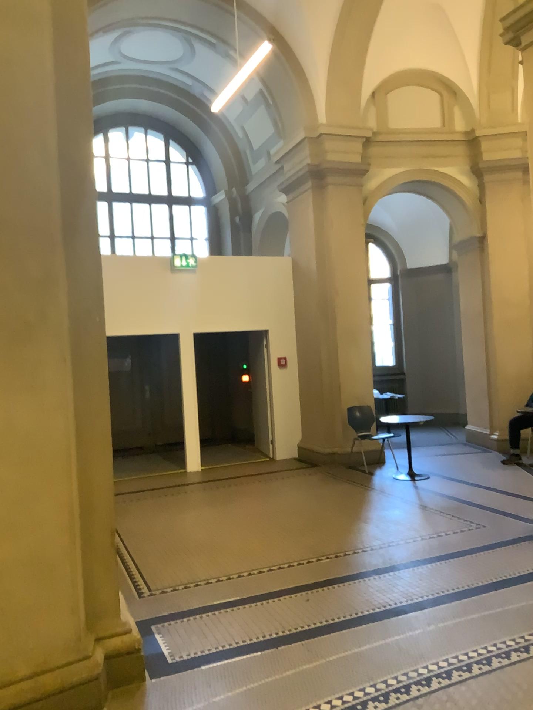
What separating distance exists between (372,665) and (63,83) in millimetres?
3243

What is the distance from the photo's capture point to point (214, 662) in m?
3.05

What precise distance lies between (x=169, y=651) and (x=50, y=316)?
6.16 feet

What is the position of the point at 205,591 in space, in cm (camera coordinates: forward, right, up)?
(399, -40, -164)

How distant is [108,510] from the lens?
10.0 ft

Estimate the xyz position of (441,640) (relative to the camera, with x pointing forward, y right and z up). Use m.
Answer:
(3.17, 0.94, -1.57)

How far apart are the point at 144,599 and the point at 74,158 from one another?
273 cm

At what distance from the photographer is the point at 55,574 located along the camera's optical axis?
269 cm

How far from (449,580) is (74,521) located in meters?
2.53

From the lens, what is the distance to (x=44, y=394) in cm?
271

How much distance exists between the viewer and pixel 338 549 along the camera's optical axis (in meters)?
4.66

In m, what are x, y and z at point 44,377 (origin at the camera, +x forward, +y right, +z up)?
(2.72, -1.01, -0.14)

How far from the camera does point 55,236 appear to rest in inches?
113

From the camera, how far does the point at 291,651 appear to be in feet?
10.3

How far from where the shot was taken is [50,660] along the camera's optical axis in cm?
265

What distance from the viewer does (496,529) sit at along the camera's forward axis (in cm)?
481
